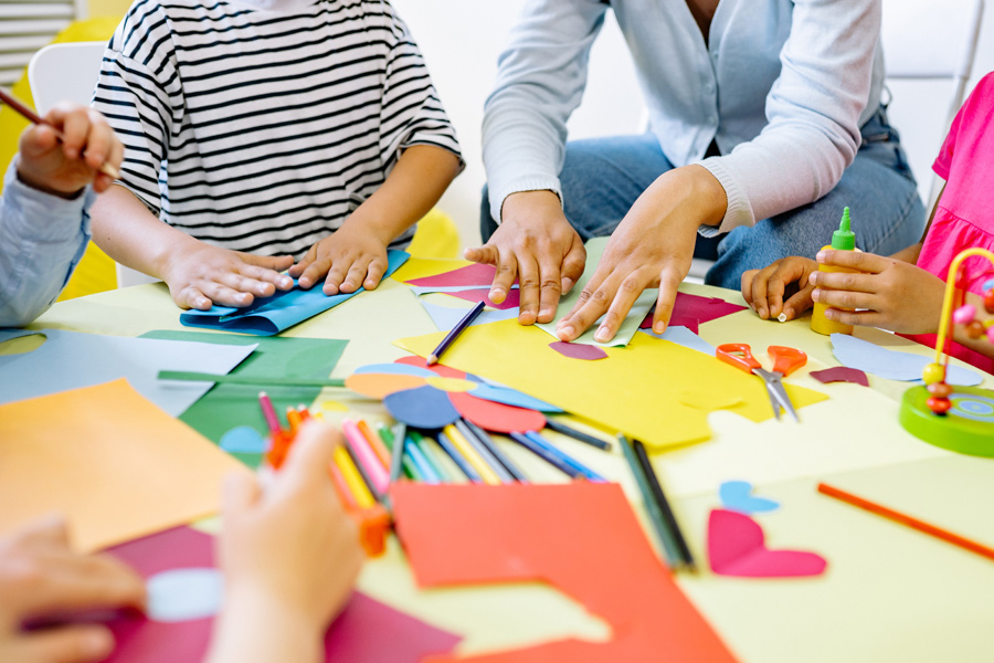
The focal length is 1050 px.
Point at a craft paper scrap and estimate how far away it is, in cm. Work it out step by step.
Pixel: (624, 374)
Edge pixels: (399, 344), (826, 397)
Size in pixels = √((826 − 399)² + (397 − 344)²) = 430 px
True size ≈ 29.6 cm
Depth = focal length × true size ÷ size in pixels = 1050 × 29.6 ÷ 430 = 72.3 cm
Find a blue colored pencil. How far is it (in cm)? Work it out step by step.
Pixel: (566, 458)
Edge pixels: (527, 432), (605, 482)
Size in pixels = √((605 − 527)² + (482 − 432)²) = 93 px
True size ≈ 5.4 cm
Depth = focal length × true size ÷ size in pixels = 1050 × 5.4 ÷ 93 = 61.0 cm
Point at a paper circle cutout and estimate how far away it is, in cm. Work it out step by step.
Pixel: (184, 595)
Edge pixels: (148, 601), (223, 587)
Size in pixels = √((223 − 148)² + (601 − 587)²) = 76 px
True size ≈ 3.7 cm
Depth = focal length × true size ÷ size in pixels = 1050 × 3.7 ÷ 76 = 51.1 cm
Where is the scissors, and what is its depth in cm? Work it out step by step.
Pixel: (769, 377)
Edge pixels: (728, 343), (800, 419)
Size in pixels = √((800 − 728)² + (419 − 343)²) = 105 px
True size ≈ 7.5 cm
Depth = focal length × true size ÷ size in pixels = 1050 × 7.5 ÷ 105 = 75.0 cm
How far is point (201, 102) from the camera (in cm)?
105.2
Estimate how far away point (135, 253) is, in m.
0.921
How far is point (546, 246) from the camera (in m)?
0.921
